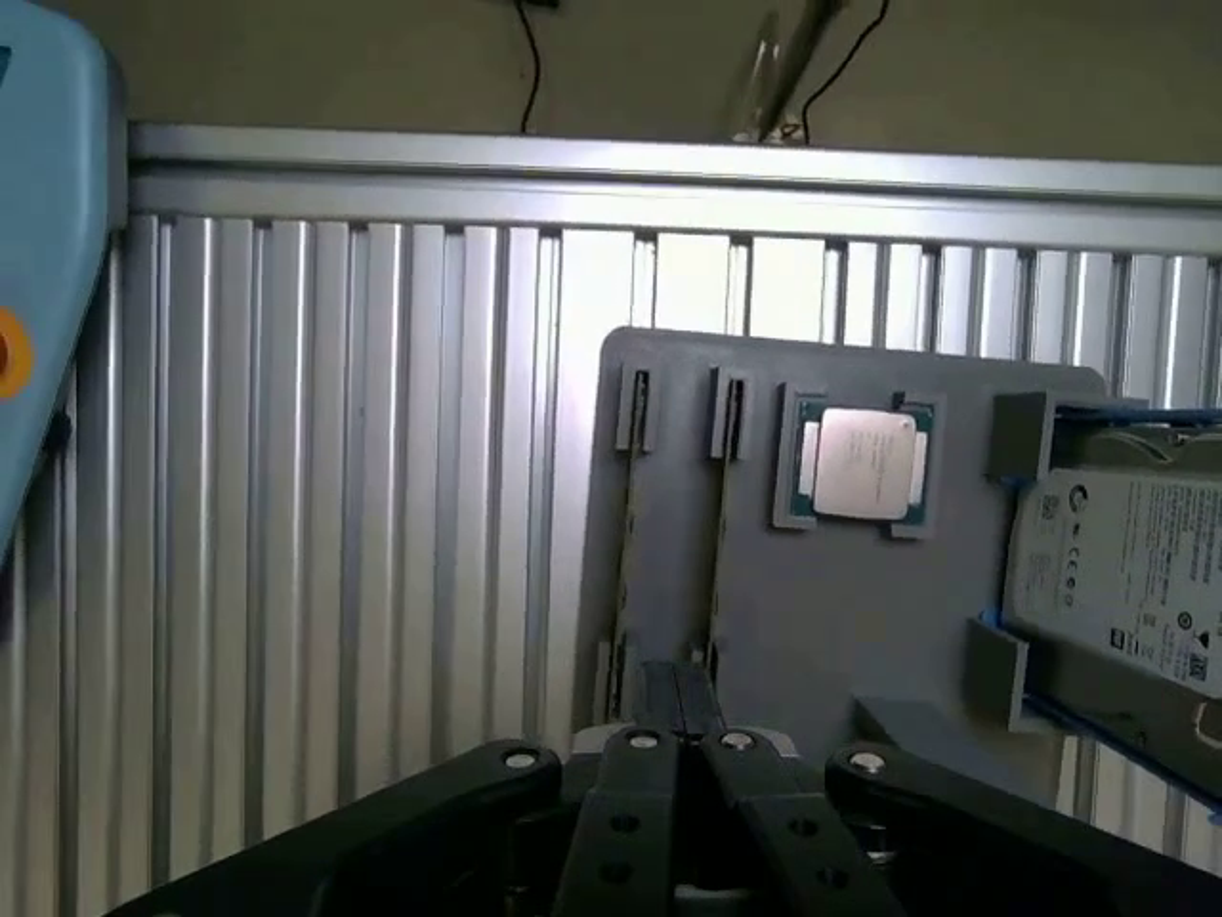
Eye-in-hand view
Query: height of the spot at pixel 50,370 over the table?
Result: About 4.1 cm.
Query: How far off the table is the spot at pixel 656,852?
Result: About 23.4 cm.
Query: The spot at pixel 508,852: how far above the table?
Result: About 21.3 cm.
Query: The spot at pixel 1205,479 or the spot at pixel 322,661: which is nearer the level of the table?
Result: The spot at pixel 322,661.
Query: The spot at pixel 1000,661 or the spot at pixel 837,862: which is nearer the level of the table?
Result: The spot at pixel 1000,661.
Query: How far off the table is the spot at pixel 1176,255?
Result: About 0.0 cm.
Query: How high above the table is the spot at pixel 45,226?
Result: About 4.4 cm.
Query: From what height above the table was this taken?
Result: About 31.1 cm.
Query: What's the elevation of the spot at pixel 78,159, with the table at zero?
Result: About 4.3 cm.
